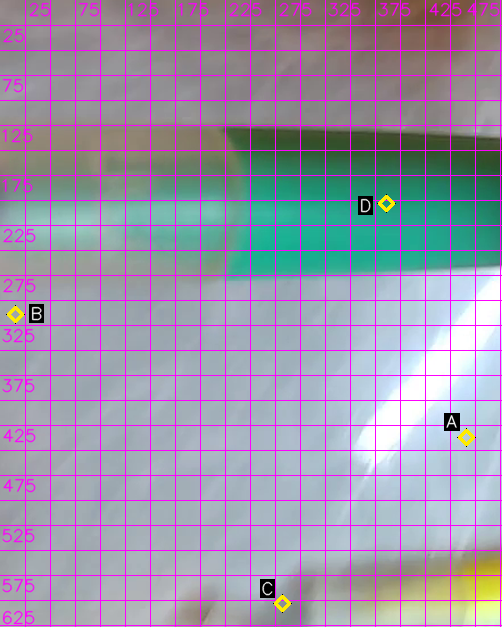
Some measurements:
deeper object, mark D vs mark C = mark C
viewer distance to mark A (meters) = 0.159
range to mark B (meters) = 0.147
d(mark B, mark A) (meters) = 0.097
